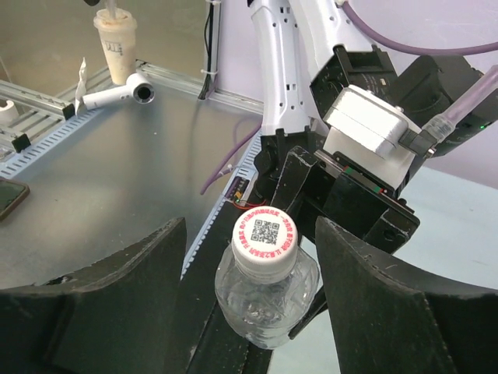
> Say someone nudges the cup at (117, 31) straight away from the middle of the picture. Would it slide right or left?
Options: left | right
left
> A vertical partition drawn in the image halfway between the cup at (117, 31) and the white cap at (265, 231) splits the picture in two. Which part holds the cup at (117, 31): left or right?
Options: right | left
left
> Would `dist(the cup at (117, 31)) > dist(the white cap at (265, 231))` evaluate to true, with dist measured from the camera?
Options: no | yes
yes
